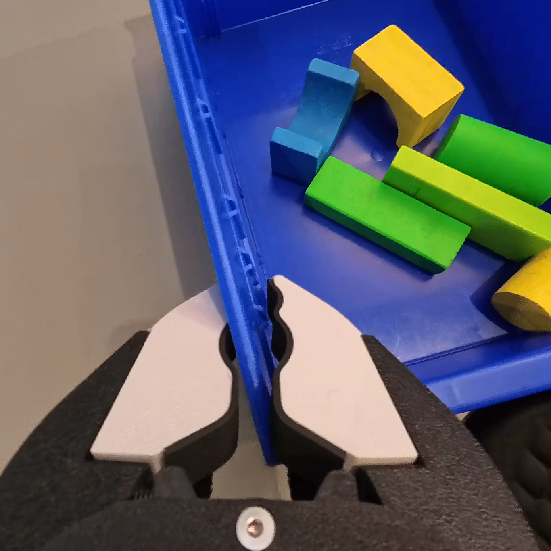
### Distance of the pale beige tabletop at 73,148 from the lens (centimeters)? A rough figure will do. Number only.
23

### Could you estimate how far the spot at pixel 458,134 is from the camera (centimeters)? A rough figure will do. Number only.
19

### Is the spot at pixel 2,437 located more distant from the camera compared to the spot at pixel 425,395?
yes

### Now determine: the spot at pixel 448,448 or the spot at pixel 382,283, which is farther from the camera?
spot at pixel 382,283

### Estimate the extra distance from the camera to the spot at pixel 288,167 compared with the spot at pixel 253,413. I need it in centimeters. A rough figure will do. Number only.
11

